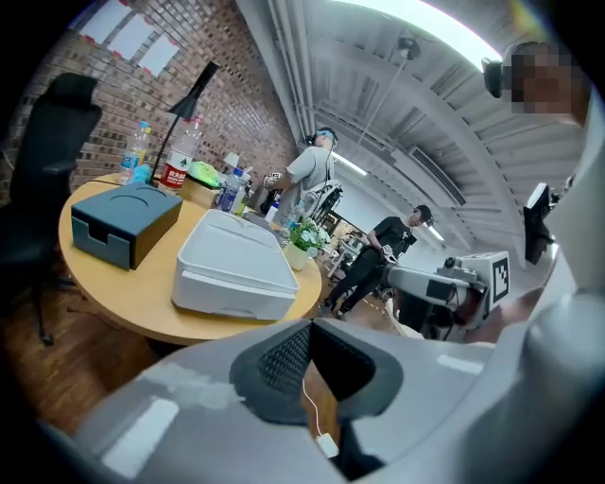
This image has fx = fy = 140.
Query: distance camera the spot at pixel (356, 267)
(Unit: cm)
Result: About 144.5 cm
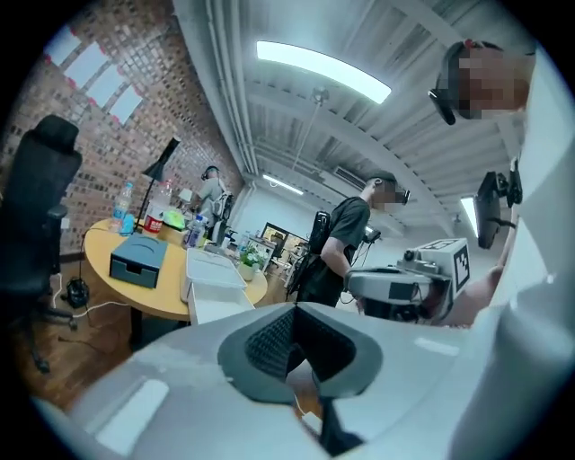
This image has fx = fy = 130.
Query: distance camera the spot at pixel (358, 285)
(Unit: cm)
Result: About 13.4 cm
